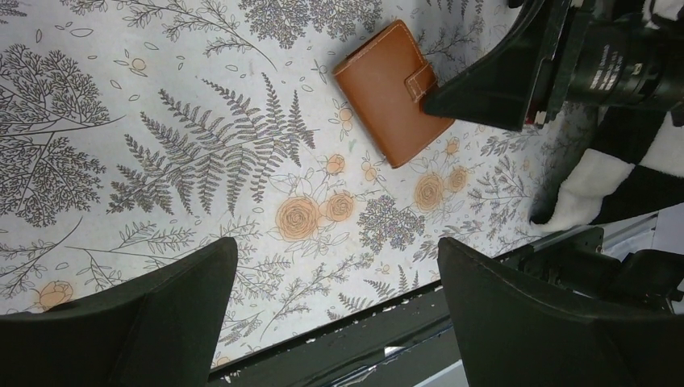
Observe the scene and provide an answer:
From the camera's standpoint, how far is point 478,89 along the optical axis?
27.1cm

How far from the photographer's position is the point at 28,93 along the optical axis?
20.0 cm

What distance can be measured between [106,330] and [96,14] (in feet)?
0.726

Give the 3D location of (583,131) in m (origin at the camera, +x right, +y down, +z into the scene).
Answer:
(0.336, -0.093, 0.481)

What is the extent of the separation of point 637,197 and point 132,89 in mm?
546

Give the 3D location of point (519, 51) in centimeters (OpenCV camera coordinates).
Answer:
(12.7, -10.6, 24.9)

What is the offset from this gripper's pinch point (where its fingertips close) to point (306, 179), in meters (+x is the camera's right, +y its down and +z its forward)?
(-0.030, -0.034, 0.146)

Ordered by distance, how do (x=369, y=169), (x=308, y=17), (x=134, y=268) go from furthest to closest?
(x=369, y=169), (x=308, y=17), (x=134, y=268)

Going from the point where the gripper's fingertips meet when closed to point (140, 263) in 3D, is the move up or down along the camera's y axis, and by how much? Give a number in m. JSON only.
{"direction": "down", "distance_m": 0.029}

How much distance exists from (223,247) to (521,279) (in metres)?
0.101

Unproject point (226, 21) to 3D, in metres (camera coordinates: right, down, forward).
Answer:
(-0.082, -0.123, 0.240)

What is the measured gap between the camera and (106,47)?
0.695 ft

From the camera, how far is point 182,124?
0.241 metres

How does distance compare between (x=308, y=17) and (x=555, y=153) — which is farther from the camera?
(x=555, y=153)

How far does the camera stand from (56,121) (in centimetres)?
20.8

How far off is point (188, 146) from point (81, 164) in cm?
6.4

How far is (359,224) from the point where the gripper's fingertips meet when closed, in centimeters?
18.3

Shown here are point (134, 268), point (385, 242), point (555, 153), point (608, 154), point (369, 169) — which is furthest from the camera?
point (555, 153)

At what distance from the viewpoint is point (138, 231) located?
0.794 feet

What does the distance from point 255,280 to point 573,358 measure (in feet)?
0.855

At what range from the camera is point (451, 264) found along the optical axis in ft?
0.433

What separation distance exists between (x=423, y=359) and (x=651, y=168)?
345mm

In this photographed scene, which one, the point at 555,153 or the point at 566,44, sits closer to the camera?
the point at 566,44

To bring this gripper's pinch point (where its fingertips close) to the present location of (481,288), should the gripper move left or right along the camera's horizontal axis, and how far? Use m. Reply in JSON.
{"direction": "right", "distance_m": 0.043}

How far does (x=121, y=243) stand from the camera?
0.782ft

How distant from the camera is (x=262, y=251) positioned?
0.290 m

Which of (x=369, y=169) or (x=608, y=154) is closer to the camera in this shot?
(x=369, y=169)
